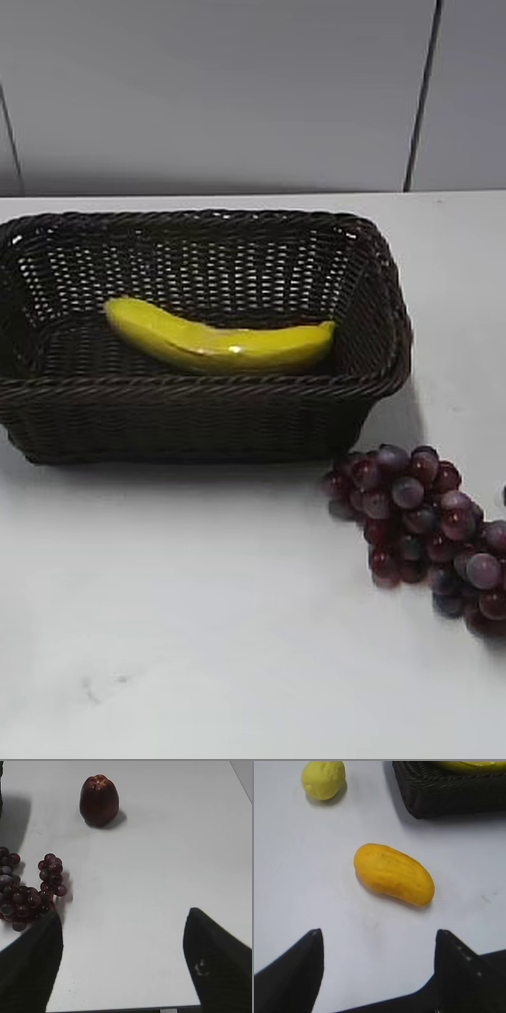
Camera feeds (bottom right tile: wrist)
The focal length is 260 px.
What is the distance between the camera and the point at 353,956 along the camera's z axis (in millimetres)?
327

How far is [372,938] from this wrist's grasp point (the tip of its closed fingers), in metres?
0.222

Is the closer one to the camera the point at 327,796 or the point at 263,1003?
the point at 263,1003

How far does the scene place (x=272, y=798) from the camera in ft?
1.393

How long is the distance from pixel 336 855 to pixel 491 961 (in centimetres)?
26.0

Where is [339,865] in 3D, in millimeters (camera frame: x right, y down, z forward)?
(-60, -33, 382)

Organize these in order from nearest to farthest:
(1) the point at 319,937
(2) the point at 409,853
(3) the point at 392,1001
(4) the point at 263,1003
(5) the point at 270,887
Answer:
(4) the point at 263,1003 < (1) the point at 319,937 < (3) the point at 392,1001 < (5) the point at 270,887 < (2) the point at 409,853

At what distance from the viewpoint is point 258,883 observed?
358 millimetres

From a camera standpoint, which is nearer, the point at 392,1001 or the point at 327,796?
the point at 392,1001

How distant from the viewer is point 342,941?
334 mm

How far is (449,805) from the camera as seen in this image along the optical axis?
15.27 inches

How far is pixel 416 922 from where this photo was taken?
1.166 ft

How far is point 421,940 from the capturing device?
0.345 metres

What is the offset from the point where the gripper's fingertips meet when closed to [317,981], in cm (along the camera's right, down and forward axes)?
(-2.6, 1.1, -1.1)

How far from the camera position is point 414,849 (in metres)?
0.406

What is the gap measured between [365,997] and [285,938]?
0.123m

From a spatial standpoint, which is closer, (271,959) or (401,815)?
(271,959)

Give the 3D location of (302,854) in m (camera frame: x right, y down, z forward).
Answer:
(-0.116, -0.048, 0.384)

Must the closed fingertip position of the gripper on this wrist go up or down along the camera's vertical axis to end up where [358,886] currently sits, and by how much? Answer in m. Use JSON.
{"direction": "up", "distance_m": 0.030}

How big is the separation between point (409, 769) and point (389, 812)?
0.095 metres

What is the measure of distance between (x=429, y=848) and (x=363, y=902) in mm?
140

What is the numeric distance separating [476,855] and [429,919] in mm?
137

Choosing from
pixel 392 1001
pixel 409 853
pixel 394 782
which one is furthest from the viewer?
pixel 394 782

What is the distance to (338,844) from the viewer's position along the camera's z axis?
398mm

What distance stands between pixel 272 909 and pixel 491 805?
36.2 centimetres

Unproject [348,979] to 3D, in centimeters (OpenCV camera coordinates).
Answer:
(-3.8, 11.2, 31.5)

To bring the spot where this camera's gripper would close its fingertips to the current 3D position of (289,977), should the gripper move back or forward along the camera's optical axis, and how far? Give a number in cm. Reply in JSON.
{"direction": "back", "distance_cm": 4.2}
